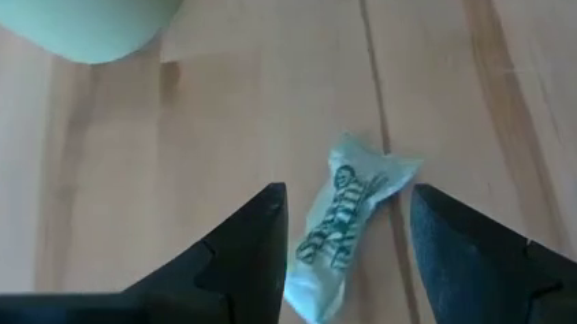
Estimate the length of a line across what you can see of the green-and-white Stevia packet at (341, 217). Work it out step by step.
Physical span: about 5.1 cm
Edge pixels: (292, 305), (378, 153)
Apparent span = sqrt((378 - 292)^2 + (305 - 153)^2) = 175 px
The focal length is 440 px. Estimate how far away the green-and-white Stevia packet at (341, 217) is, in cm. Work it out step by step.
Distance from the camera = focal length * physical span / apparent span = 440 * 5.1 / 175 = 12.8 cm
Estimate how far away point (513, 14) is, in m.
0.150
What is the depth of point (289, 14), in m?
0.176
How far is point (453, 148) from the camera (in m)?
0.138
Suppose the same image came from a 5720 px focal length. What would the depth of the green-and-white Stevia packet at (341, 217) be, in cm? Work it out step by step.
Distance from the camera = focal length * physical span / apparent span = 5720 * 5.1 / 175 = 166.7 cm
